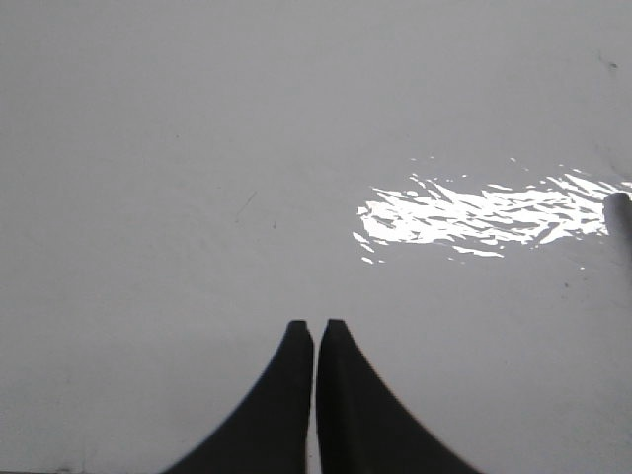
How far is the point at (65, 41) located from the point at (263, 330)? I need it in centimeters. 20.8 cm
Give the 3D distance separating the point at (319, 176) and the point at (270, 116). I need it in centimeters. 4.6 cm
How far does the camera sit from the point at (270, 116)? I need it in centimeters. 26.3 cm
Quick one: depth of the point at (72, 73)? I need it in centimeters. 27.8 cm
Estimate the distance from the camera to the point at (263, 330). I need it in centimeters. 21.8 cm
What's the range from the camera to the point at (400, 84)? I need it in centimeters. 26.9 cm
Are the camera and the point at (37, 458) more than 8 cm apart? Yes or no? Yes
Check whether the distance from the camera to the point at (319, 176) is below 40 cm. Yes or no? Yes
